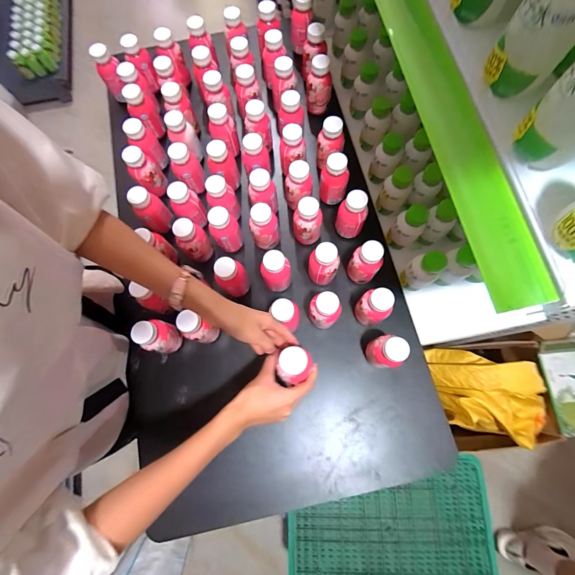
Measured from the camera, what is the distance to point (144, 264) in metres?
0.407

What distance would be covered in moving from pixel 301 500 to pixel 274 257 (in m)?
0.453

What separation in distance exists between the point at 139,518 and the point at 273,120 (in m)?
0.821

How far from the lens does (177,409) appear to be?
64.0 centimetres

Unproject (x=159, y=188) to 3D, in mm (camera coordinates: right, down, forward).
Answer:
(-299, -232, 726)

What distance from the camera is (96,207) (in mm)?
394

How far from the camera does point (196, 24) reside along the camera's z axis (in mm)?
737

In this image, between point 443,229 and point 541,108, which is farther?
point 443,229

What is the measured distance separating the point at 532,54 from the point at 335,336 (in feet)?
1.668

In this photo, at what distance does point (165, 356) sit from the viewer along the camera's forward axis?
25.62 inches

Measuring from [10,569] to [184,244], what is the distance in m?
0.481

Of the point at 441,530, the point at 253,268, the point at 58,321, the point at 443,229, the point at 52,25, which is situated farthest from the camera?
the point at 52,25

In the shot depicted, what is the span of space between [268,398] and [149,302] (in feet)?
0.982

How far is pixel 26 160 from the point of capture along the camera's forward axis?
12.33 inches

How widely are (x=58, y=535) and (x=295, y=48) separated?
1095 millimetres

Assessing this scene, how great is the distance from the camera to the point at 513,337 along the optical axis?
43.36 inches

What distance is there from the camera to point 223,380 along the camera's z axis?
0.668 m

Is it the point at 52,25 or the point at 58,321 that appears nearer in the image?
the point at 58,321

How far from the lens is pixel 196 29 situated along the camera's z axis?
0.740m

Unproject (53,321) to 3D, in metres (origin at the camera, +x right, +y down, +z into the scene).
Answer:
(-0.230, 0.034, 0.305)

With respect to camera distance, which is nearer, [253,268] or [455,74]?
[455,74]

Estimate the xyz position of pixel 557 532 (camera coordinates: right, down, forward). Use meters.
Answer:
(1.032, 0.935, 1.185)

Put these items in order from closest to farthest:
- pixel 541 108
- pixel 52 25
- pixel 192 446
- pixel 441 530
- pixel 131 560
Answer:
pixel 541 108, pixel 192 446, pixel 441 530, pixel 131 560, pixel 52 25
